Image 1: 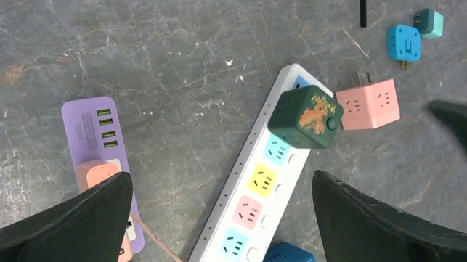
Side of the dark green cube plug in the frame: right.
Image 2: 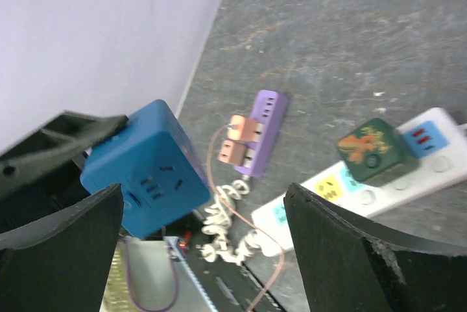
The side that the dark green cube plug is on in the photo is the right.
